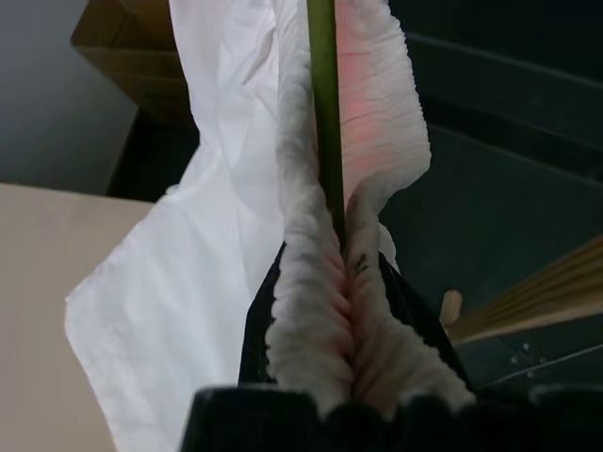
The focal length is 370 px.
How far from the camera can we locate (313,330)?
0.271 ft

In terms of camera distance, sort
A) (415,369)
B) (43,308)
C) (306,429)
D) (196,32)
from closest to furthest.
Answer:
(306,429) → (415,369) → (196,32) → (43,308)

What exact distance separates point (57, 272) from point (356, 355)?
329mm

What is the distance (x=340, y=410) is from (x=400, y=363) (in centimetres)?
2.6

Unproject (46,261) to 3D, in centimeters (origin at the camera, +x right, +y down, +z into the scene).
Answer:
(-22.6, 3.3, 33.2)

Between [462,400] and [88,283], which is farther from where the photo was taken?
[88,283]

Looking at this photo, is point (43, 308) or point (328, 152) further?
point (43, 308)

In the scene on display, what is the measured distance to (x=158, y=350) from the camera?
26.6cm

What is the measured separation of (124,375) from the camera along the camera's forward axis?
0.883 ft

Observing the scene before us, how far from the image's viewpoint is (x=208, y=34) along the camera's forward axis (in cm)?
22.3

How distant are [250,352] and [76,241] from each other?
0.32 metres

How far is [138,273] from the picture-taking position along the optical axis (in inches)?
10.97

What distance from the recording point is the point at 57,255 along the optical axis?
33.2cm

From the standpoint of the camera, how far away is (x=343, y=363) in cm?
8.2

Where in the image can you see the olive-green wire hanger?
(322, 94)

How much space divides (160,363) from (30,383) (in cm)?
11.9

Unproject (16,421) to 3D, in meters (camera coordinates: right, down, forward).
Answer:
(-0.216, 0.151, 0.282)

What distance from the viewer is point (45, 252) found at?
1.103 feet
